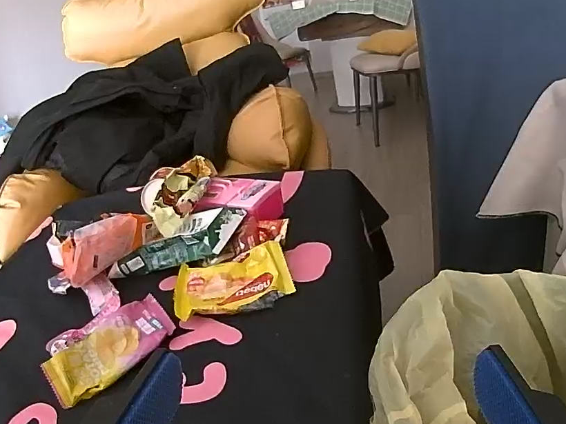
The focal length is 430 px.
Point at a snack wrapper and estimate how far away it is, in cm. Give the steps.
Location: (221, 289)
Endpoints: (175, 299), (288, 268)
Size in the image = sqrt((288 - 175)**2 + (299 - 268)**2) = 117 px
Physical size ~ 11.8 cm
Distance from the camera = focal length * physical size / size in the image = 430 * 11.8 / 117 = 43.4 cm
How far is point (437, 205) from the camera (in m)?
0.61
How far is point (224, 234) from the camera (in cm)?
44.4
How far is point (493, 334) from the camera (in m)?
0.36
